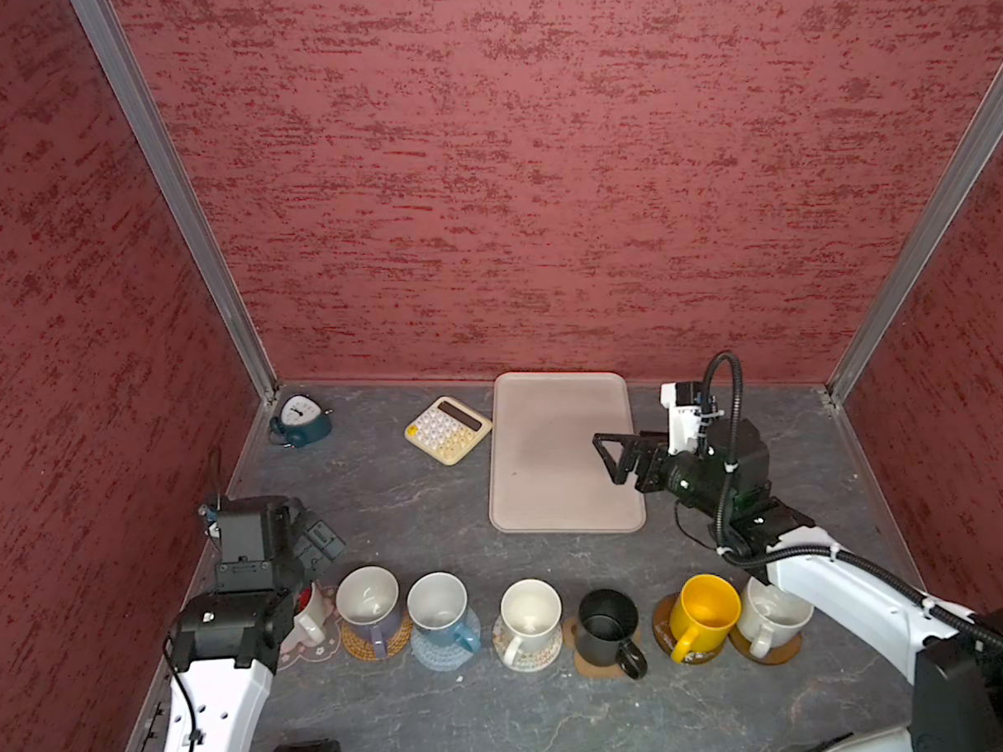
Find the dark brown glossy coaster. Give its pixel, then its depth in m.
(661, 621), 0.915 m
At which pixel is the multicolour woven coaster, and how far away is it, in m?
(528, 659), 0.875 m
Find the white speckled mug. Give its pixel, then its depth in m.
(768, 621), 0.814 m
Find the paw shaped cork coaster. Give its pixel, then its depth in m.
(586, 671), 0.871 m
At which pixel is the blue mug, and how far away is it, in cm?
(437, 602), 88.7 cm
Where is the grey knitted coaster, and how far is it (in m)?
(453, 657), 0.883 m
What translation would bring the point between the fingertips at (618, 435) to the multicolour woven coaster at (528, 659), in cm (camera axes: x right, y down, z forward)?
-12.6, 32.8, 3.5
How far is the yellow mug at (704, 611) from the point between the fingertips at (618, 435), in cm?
30.5
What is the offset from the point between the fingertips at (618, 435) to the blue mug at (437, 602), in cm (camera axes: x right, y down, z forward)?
-26.1, 24.8, 4.7
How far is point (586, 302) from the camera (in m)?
1.104
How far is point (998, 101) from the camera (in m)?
0.818
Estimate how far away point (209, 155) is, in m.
0.911
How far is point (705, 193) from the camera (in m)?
0.939
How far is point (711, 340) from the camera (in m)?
1.179
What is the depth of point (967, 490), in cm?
91.1
